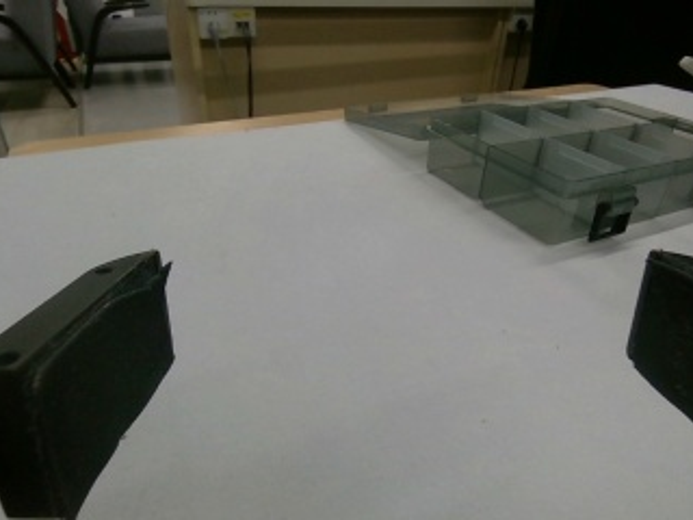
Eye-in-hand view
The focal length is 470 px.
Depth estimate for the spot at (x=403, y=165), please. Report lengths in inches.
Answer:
14.7 inches.
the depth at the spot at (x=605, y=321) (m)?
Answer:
Estimated at 0.220 meters.
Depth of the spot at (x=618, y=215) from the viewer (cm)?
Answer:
Roughly 27.4 centimeters from the viewpoint.
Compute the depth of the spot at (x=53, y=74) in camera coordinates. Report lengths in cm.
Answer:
Approximately 261.1 centimeters.
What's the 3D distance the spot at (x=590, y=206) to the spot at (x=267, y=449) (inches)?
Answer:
Somewhere around 8.6 inches.
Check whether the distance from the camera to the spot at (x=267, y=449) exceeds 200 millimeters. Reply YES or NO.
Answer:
NO
